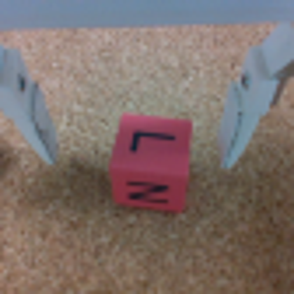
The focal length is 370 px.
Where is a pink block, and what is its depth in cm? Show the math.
Location: (148, 166)
Opposite edges: (145, 204), (155, 117)
Span in the image = √((155 - 145)² + (204 - 117)²) = 88 px
Physical span ≈ 4.2 cm
Depth = focal length × physical span / span in the image = 370 × 4.2 / 88 = 17.7 cm
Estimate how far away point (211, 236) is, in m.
0.176
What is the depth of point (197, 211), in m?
0.185
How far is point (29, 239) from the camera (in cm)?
17.4
